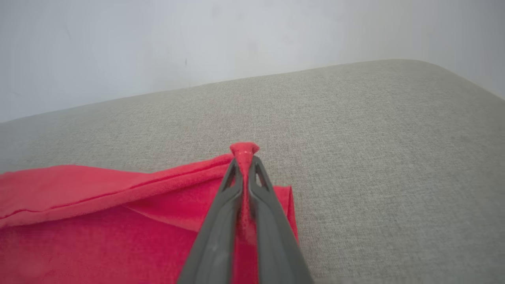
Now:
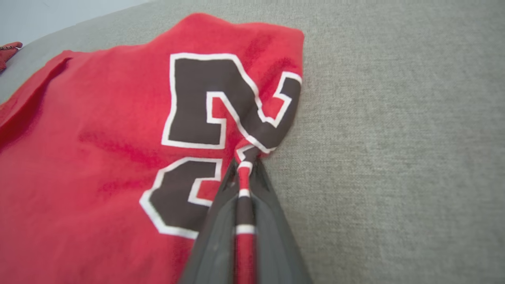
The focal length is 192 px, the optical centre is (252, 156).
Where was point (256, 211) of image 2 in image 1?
on the gripper
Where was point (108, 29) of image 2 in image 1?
[51, 130]
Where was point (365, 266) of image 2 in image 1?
out of view
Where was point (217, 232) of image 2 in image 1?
on the gripper
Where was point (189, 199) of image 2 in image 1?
out of view
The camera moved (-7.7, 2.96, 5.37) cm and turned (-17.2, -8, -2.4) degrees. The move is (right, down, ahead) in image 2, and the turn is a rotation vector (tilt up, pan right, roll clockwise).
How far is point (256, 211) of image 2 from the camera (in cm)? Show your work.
In image 1: it moves with the camera, so can't triangulate
Estimated depth ≈ 7.3 cm
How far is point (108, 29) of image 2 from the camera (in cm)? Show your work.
In image 1: (51, 130)
Lens distortion: too large to triangulate
Estimated depth ≈ 25.2 cm
